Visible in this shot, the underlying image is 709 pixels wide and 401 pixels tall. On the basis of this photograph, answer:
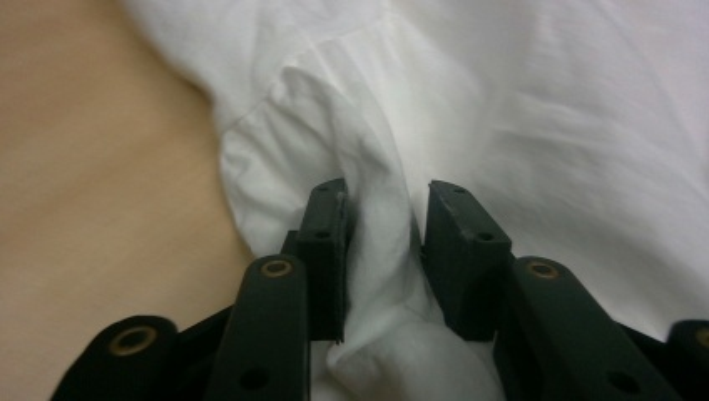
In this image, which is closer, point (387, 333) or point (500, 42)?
point (387, 333)

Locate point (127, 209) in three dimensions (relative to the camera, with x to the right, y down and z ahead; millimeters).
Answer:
(-79, 3, 126)

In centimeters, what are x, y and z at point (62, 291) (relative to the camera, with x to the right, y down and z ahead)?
(-9.0, 2.8, 11.1)

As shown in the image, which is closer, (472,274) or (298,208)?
(472,274)

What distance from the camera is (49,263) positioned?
0.373 ft

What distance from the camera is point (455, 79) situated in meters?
0.166

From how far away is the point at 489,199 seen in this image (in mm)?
133

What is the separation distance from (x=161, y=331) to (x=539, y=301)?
0.064 meters

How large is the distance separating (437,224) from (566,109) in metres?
0.096

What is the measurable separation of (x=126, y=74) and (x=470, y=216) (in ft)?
0.487

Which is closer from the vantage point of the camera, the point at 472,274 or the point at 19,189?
the point at 472,274

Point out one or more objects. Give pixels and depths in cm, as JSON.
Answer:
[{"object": "garment", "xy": [380, 243], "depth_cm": 9.5}]

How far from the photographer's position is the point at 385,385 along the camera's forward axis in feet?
0.273

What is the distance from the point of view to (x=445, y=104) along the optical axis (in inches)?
6.33

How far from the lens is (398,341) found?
8.6 cm

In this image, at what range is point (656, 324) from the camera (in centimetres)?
10.8

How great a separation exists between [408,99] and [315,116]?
0.053m

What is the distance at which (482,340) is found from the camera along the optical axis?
0.081 metres
